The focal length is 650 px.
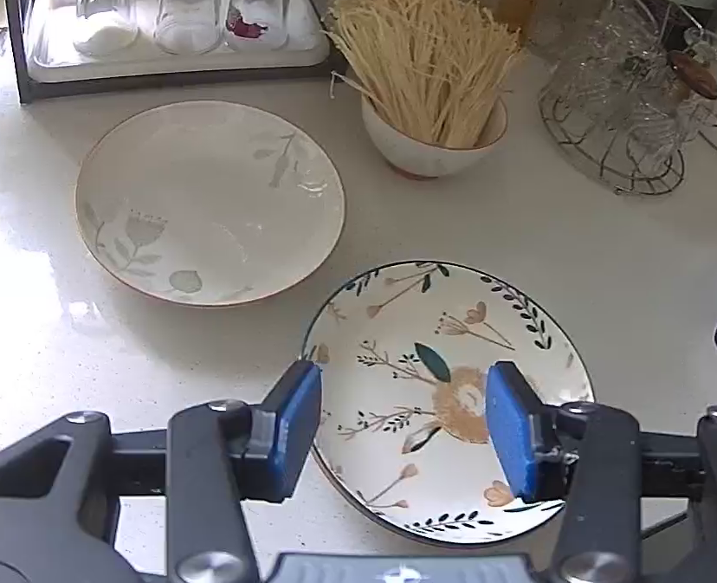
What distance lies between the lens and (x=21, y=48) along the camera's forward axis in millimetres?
431

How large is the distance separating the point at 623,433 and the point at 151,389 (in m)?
0.325

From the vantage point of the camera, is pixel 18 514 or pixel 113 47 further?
pixel 113 47

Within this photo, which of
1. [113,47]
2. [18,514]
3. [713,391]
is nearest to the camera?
[18,514]

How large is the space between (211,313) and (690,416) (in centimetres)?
35.8

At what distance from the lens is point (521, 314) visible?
422mm

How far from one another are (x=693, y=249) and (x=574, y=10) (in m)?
0.293

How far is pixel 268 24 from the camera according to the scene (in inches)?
21.62

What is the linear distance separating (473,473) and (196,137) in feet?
1.019

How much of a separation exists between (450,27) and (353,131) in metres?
0.123

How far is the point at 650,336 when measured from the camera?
481 mm

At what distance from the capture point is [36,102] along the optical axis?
482 millimetres

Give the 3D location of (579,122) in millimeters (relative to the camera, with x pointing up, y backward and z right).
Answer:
(159, -575, 210)

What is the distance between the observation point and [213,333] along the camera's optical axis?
1.327ft

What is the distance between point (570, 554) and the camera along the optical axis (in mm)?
63

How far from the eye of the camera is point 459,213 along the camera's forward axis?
20.16 inches

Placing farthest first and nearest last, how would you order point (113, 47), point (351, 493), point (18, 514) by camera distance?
point (113, 47) → point (351, 493) → point (18, 514)

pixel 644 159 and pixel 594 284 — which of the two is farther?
pixel 644 159

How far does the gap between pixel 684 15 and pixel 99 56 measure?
581 millimetres

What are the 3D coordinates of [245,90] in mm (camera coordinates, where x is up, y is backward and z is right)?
(173, -540, -101)

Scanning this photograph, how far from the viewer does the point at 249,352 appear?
1.322 feet

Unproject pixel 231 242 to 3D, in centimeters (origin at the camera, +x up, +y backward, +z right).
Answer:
(3.3, -44.2, -8.8)

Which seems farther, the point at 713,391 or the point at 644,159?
the point at 644,159
